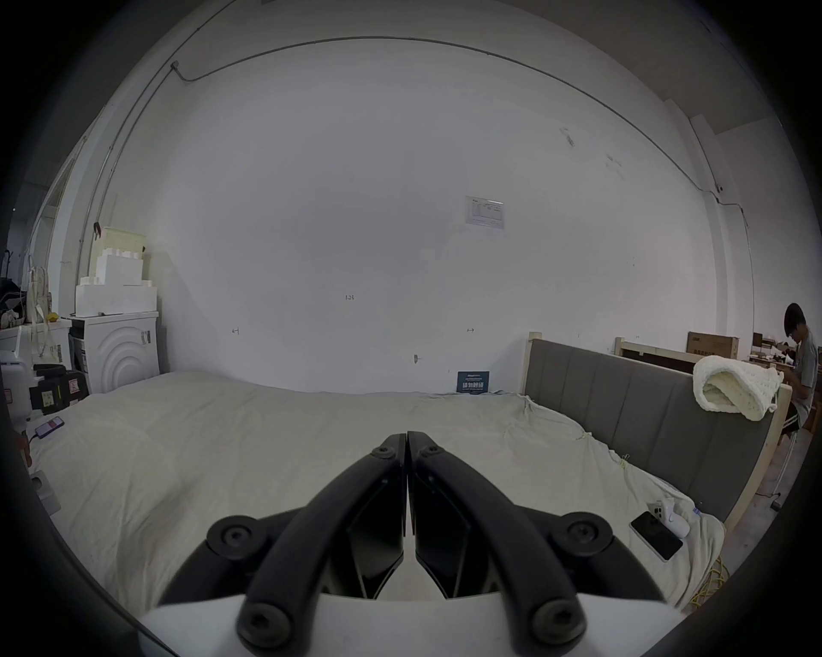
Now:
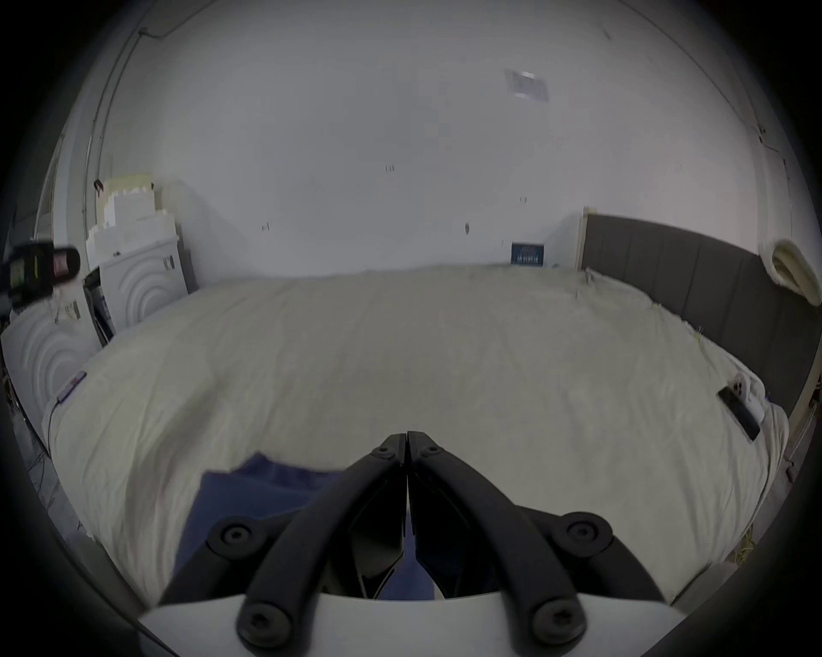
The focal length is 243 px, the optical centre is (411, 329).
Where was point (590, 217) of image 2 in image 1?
[534, 342]
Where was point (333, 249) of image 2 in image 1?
[294, 366]
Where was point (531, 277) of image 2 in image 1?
[470, 408]
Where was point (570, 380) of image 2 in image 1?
hidden
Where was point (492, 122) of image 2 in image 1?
[447, 256]
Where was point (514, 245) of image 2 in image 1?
[460, 373]
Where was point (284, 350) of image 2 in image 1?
[238, 476]
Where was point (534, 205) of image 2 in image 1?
[480, 336]
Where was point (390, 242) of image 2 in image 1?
[344, 367]
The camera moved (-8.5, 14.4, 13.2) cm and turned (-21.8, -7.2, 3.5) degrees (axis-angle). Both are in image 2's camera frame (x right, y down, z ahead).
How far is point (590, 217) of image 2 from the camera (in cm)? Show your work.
In image 1: (534, 342)
Lens distortion: too large to triangulate
Depth ≈ 85.1 cm
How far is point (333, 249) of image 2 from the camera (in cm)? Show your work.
In image 1: (294, 366)
Lens distortion: too large to triangulate
Depth ≈ 107.4 cm
